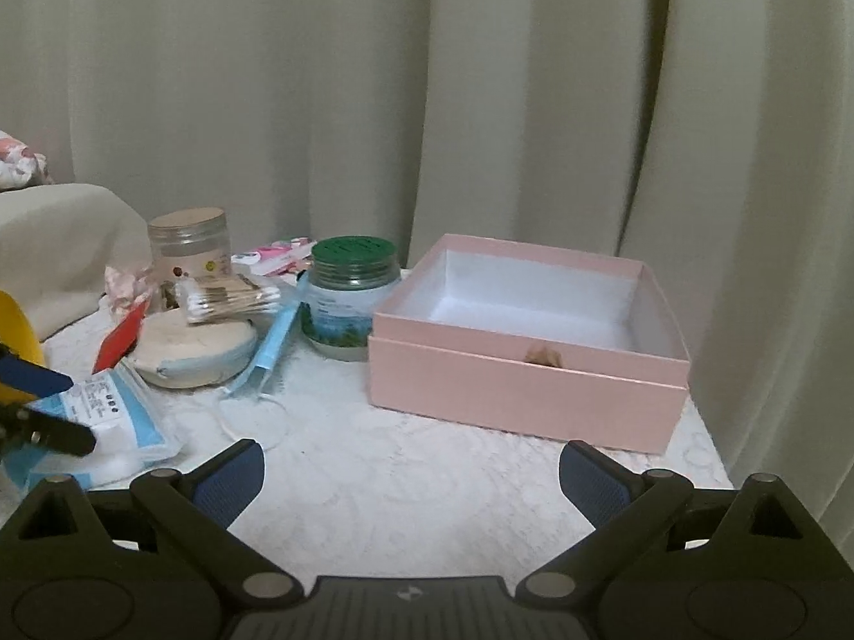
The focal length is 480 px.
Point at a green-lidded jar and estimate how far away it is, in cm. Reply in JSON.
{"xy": [355, 272], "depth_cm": 35.2}
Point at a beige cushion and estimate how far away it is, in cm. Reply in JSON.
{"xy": [44, 243], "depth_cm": 38.5}
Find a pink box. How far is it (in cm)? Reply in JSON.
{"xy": [454, 336], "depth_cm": 28.9}
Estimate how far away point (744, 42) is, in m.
0.359
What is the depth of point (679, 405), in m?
0.263
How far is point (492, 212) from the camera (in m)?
0.525
